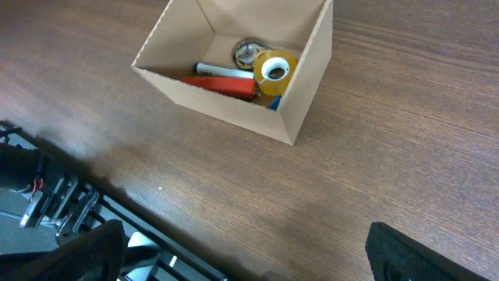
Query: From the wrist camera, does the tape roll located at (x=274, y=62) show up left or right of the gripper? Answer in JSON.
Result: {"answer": "right"}
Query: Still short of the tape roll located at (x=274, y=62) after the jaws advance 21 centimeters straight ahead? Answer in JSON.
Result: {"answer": true}
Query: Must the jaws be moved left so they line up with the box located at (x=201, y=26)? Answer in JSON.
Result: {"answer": true}
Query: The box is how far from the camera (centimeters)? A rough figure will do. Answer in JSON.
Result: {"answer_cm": 37}
